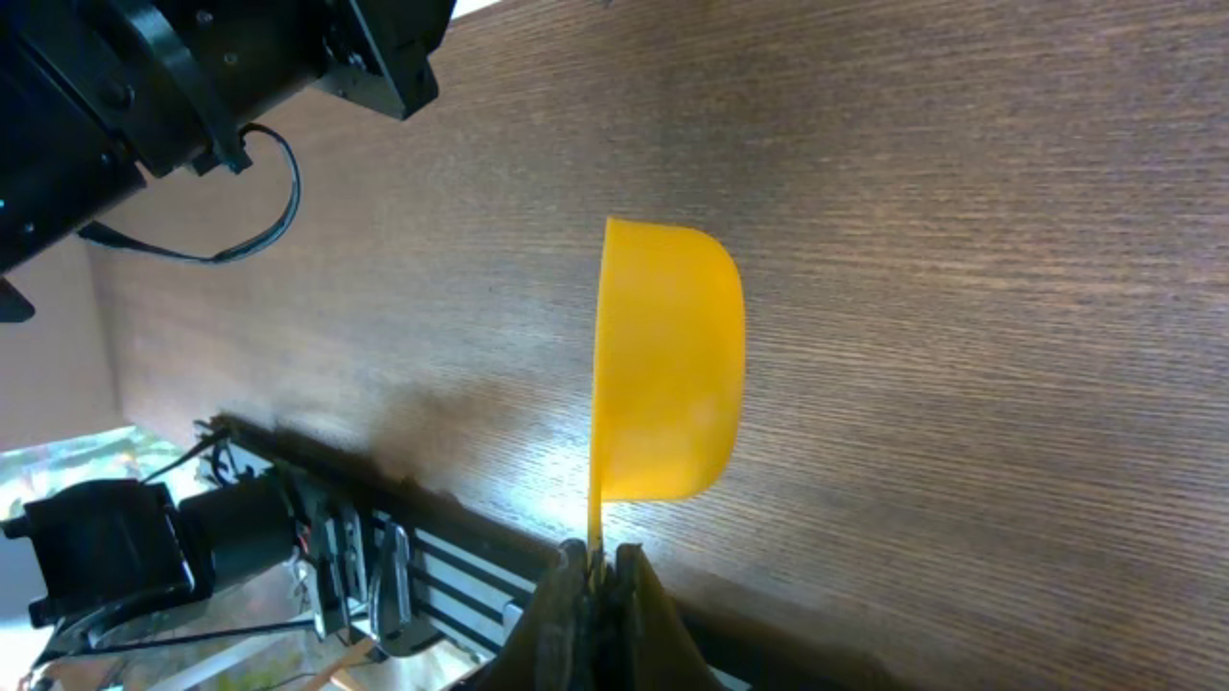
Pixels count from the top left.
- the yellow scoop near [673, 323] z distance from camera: 4 in
